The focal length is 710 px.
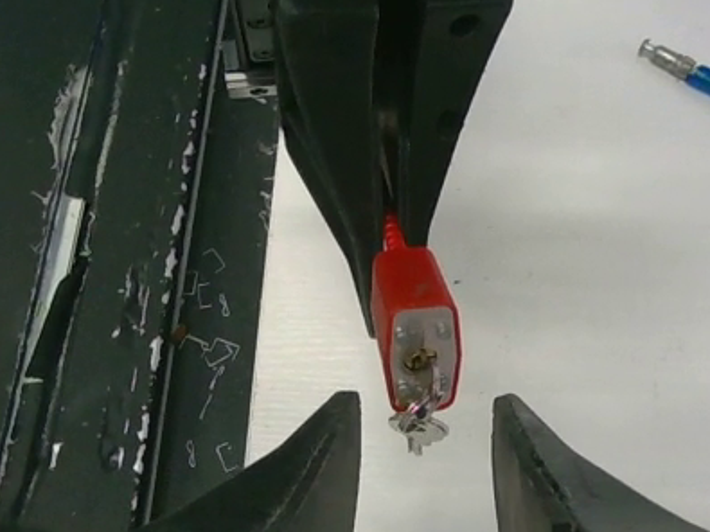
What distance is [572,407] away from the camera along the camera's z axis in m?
0.319

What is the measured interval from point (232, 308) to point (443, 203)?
0.393ft

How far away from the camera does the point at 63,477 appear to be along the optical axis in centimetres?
31.2

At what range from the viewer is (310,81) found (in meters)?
0.172

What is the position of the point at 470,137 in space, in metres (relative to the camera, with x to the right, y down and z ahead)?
(0.063, -0.069, 0.384)

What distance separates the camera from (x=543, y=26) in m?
0.416

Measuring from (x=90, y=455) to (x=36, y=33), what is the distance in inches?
9.37

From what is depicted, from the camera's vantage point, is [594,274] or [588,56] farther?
[588,56]

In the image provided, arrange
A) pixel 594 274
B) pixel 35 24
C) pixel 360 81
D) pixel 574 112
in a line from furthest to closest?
pixel 35 24 → pixel 574 112 → pixel 594 274 → pixel 360 81

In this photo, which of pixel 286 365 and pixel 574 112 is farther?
pixel 574 112

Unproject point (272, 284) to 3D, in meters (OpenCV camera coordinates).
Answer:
(-0.040, 0.010, 0.350)

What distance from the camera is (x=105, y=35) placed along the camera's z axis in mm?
415

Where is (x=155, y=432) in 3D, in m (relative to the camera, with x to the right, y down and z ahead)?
(-0.091, 0.077, 0.329)

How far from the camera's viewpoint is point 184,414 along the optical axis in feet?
1.121

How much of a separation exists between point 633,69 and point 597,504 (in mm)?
375

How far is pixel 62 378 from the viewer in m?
0.332

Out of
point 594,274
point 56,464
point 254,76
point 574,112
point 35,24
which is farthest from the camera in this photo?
point 35,24

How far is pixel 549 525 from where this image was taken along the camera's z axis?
77 millimetres

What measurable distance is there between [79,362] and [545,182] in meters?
0.247

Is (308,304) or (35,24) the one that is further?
(35,24)

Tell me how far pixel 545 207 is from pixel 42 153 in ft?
0.851

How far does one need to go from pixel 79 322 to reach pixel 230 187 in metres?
0.105

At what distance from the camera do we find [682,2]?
1.388 ft
